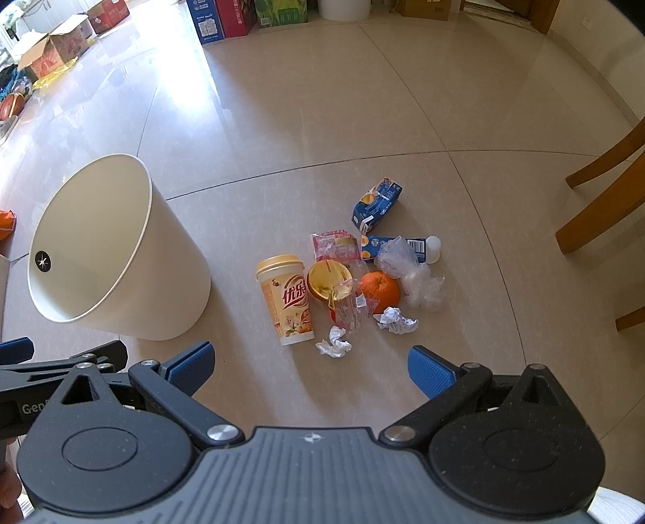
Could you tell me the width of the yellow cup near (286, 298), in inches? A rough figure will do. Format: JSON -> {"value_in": 3}
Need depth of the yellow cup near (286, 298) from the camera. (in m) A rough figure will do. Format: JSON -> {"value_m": 0.47}
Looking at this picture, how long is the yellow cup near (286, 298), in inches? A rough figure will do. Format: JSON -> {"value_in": 6}
